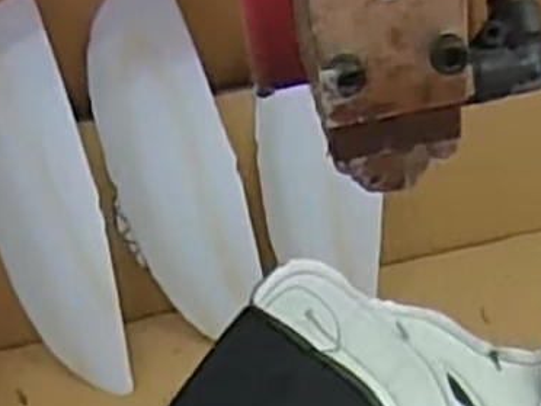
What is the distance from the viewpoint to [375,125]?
240 mm

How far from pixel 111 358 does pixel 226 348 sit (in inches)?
7.85

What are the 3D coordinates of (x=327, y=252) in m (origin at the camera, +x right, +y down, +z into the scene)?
(0.033, 0.028, 0.588)

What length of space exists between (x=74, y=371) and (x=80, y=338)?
2.5cm

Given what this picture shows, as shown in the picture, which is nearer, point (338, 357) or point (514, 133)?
point (338, 357)

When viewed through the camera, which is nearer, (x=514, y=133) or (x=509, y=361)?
(x=509, y=361)

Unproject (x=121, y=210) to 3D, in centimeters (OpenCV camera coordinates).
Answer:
(-8.4, 0.4, 59.9)

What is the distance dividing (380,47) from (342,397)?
19.3cm

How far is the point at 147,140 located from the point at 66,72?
0.182ft

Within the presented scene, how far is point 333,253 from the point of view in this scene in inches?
23.10

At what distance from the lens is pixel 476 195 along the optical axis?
64.2 centimetres

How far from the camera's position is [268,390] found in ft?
1.289

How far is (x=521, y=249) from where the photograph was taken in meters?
0.635

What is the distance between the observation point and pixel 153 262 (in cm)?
60.8

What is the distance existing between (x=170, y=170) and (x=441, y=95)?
35.7 centimetres

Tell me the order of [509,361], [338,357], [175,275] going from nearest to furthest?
[338,357] → [509,361] → [175,275]

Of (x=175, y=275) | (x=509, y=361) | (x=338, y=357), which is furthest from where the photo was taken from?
(x=175, y=275)

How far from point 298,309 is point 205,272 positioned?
7.66 inches

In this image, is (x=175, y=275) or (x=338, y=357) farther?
(x=175, y=275)

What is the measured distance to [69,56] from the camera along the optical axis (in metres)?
0.561

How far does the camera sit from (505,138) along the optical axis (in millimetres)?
635

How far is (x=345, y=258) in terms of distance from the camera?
0.586 m

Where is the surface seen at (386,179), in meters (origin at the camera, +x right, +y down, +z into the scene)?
(0.029, -0.006, 0.260)
